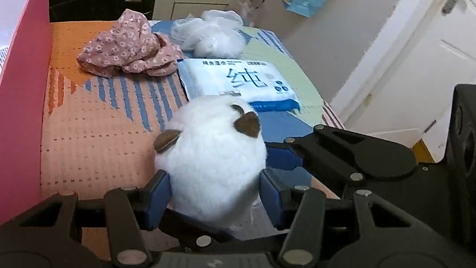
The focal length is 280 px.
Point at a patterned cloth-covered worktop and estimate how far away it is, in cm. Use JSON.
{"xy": [103, 133], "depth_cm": 23.3}
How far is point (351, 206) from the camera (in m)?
0.089
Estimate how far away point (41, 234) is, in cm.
6.1
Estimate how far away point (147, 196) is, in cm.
11.3
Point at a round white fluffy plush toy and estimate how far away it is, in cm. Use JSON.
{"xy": [213, 156], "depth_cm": 14.5}
